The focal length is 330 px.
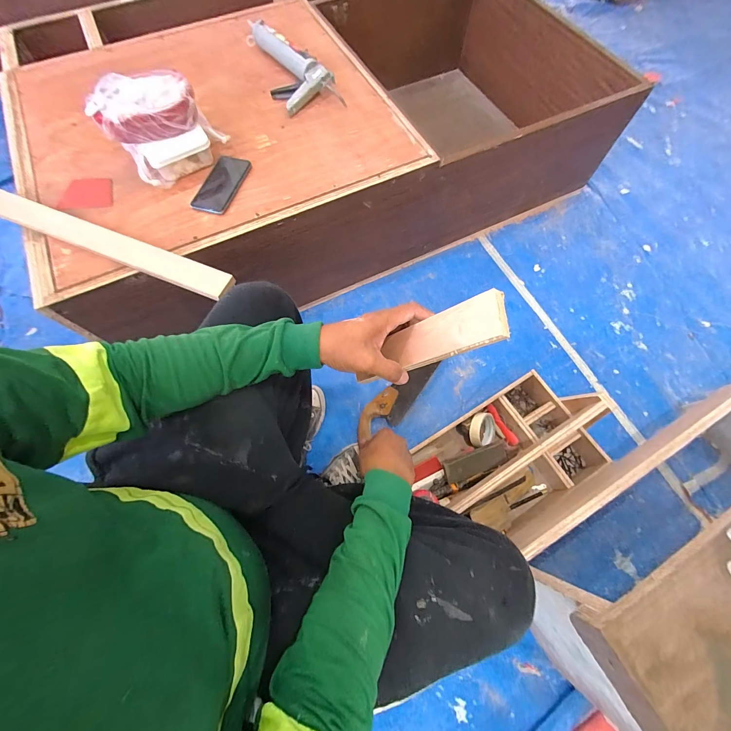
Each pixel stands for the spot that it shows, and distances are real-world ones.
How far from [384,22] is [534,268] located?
0.969 metres

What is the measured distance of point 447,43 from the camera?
47.52 inches

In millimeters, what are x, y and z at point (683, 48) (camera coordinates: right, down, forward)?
(1311, -1307, 1344)

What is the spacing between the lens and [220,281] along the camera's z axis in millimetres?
594

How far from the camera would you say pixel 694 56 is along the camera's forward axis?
52.10 inches

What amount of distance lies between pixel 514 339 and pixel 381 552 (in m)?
0.713

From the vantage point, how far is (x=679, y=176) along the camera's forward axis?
3.700 feet

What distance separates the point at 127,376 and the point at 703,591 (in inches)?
26.71

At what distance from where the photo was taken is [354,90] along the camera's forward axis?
0.794m

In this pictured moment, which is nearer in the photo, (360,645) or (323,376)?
(360,645)

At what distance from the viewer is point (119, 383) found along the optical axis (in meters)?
0.377

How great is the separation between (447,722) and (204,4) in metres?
2.026

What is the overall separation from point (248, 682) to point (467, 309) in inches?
18.13

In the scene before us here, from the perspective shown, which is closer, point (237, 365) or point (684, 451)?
point (237, 365)

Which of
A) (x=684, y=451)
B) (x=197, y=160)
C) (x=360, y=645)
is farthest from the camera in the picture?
(x=684, y=451)

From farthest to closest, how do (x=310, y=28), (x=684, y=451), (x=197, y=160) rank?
(x=310, y=28)
(x=684, y=451)
(x=197, y=160)

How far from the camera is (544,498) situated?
30.07 inches

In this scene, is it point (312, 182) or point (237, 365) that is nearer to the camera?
point (237, 365)

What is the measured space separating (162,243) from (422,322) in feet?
1.834

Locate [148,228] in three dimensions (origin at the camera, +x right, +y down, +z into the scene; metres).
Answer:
(-0.431, -0.273, 0.646)

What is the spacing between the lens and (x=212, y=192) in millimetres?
790

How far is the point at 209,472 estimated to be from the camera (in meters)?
0.443

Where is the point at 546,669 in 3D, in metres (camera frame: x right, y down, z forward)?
(0.369, 0.621, 0.663)
